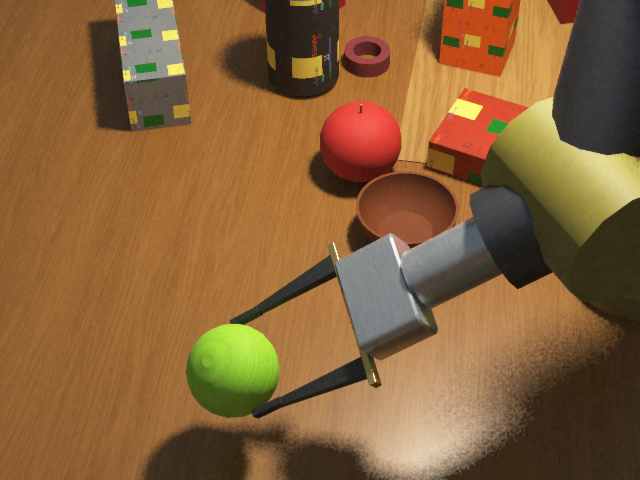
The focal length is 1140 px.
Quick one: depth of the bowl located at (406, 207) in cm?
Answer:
The depth is 113.6 centimetres.
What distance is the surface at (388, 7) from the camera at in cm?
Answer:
The depth is 138.3 centimetres.
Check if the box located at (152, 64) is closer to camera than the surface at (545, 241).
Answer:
no
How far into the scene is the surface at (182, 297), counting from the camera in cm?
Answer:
It's roughly 106.6 centimetres from the lens.
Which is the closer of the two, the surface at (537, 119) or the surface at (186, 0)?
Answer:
Looks like the surface at (537, 119).
